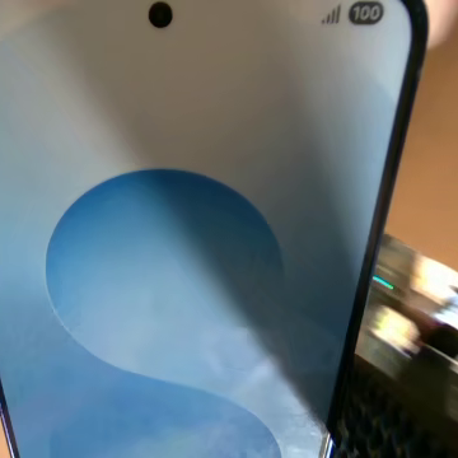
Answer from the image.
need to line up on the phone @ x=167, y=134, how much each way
0.1 cm to the right / 5.6 cm up.
